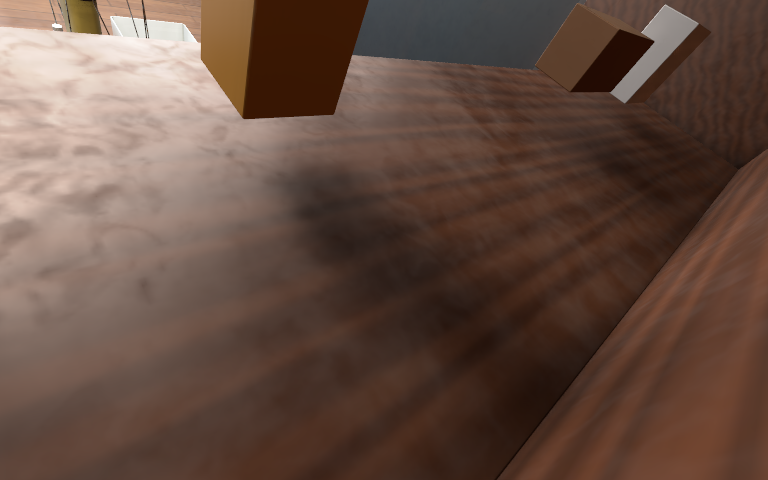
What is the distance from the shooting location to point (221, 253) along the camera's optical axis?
24.2cm

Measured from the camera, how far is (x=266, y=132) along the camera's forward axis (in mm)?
344

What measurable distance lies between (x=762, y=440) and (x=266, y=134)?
1.192 feet

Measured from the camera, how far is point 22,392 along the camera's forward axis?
0.525 feet

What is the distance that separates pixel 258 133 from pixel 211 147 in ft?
0.164

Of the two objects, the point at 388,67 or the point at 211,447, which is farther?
the point at 388,67

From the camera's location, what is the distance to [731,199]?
59.4cm

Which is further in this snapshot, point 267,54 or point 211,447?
point 267,54

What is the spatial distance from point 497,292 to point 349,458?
0.622ft

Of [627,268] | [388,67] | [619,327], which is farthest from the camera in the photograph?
[388,67]

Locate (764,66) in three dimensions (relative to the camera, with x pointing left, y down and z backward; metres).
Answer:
(-1.041, -0.475, -0.972)

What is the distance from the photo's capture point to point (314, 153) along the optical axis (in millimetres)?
351

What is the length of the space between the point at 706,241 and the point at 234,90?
528 mm

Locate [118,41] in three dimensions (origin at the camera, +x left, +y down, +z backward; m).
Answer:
(0.261, -0.195, -0.349)

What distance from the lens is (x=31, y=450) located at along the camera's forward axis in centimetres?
15.0

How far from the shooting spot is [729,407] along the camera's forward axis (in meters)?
0.124

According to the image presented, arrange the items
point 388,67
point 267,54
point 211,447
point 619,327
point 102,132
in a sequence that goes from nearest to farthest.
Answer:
1. point 211,447
2. point 267,54
3. point 102,132
4. point 619,327
5. point 388,67

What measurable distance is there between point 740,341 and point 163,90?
1.445 feet

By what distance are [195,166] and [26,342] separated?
0.157 metres

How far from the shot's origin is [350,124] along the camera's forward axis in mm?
410

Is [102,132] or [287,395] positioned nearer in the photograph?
[287,395]

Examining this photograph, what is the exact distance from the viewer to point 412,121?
1.552 feet

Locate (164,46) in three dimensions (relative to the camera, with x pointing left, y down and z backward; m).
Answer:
(0.230, -0.203, -0.373)
